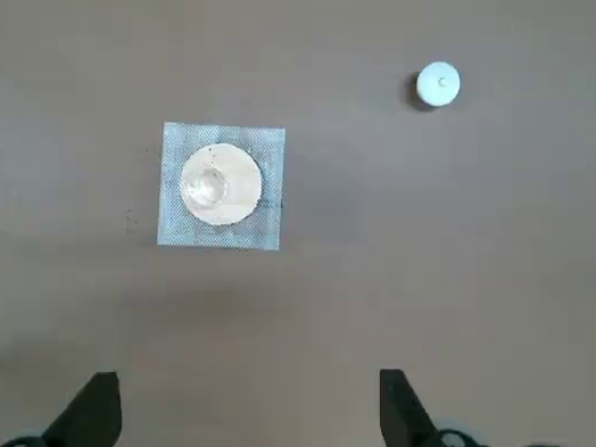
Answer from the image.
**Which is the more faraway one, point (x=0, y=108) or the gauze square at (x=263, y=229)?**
point (x=0, y=108)

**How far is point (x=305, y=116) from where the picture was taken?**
approx. 56.7 cm

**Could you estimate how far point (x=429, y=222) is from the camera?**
approx. 58.5 cm

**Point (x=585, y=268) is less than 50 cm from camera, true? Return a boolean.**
false

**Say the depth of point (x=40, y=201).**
approx. 56.8 cm

